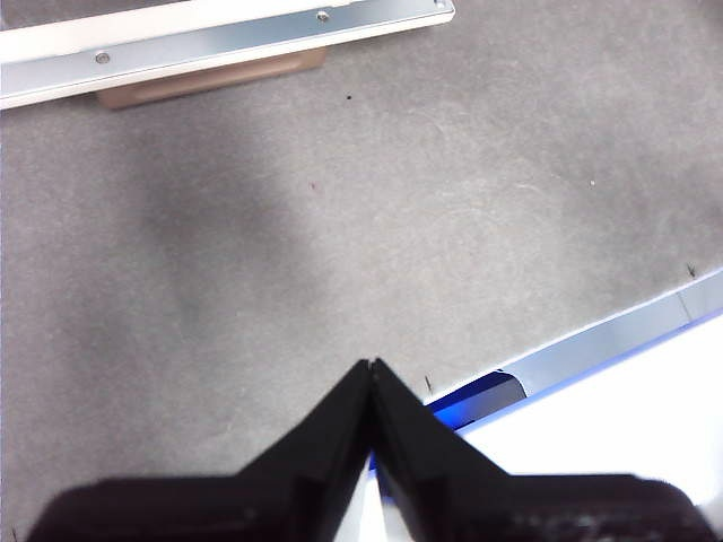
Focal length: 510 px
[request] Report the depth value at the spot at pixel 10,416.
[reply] approximately 25.5 centimeters
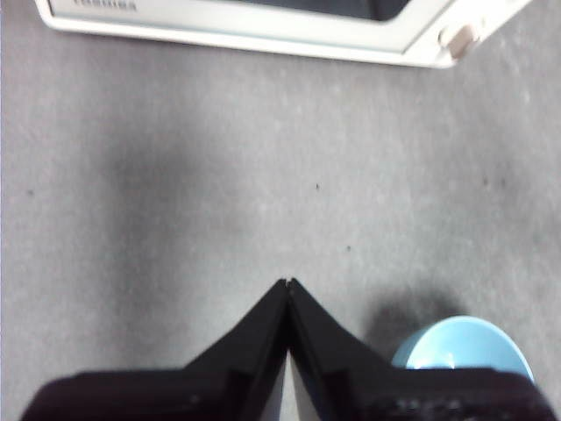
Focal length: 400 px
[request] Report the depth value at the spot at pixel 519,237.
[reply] approximately 41.3 centimeters
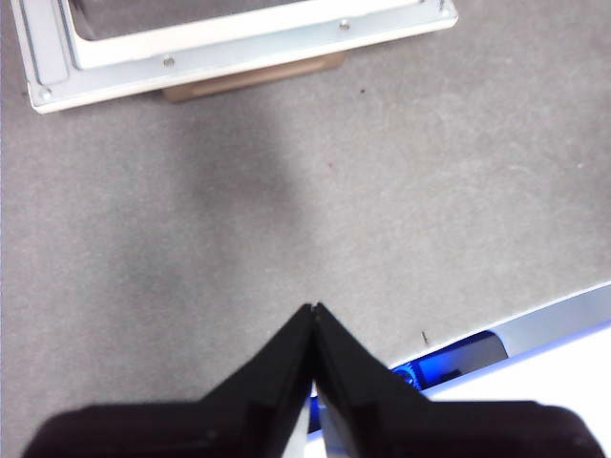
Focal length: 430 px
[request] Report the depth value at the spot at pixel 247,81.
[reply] approximately 32.6 centimeters
